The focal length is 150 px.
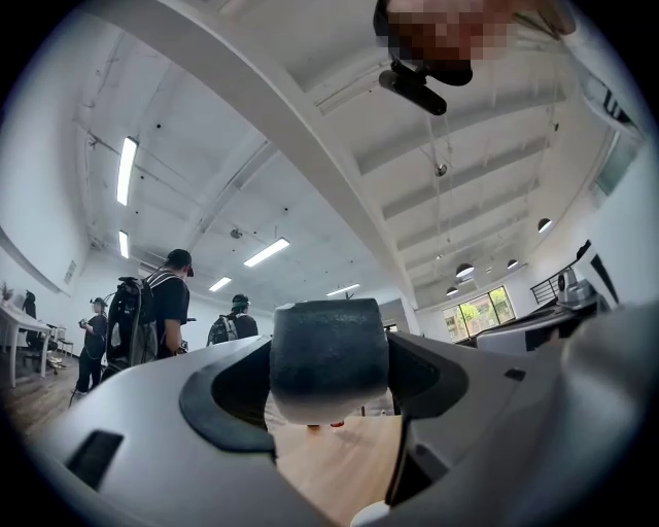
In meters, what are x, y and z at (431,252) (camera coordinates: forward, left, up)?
(5.080, -3.849, 0.307)

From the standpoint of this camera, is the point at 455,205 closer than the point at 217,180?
No

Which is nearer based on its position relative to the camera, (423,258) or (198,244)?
(198,244)

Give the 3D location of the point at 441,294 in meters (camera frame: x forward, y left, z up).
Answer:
(6.208, -5.309, -1.583)

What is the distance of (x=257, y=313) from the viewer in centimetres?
608.4

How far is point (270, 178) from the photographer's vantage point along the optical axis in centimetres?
237.0

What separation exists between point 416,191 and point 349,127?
209.0 cm

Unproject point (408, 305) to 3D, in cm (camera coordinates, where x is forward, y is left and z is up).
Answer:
(549.7, -313.6, -171.6)

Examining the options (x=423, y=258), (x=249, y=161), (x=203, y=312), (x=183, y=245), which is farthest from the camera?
(x=423, y=258)

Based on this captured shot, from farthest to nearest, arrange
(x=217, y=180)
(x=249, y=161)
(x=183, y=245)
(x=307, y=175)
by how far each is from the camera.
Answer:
(x=183, y=245)
(x=217, y=180)
(x=249, y=161)
(x=307, y=175)

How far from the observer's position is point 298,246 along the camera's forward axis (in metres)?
4.115

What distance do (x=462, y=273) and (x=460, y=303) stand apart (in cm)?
377.5

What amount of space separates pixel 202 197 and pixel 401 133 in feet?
11.556

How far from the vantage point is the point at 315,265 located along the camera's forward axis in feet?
16.667

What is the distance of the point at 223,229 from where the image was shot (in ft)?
10.406

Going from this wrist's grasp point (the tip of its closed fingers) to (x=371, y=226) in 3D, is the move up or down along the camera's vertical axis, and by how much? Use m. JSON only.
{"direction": "up", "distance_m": 0.401}

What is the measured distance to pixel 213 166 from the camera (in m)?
1.831

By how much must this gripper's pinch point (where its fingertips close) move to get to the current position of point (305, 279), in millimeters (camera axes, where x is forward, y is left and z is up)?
(5787, 853, -657)

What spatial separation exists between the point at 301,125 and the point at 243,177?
1.925 meters

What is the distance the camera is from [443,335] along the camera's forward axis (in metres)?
5.616

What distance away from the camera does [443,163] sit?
2309 millimetres

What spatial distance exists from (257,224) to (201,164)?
169.8 centimetres

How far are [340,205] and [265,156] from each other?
1587 millimetres

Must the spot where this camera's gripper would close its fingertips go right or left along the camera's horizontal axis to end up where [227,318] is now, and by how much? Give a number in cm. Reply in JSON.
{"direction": "left", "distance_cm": 105.4}

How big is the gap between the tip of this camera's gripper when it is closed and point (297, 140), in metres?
1.026

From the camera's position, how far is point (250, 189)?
2484 mm

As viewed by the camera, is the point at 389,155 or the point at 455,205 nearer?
the point at 389,155
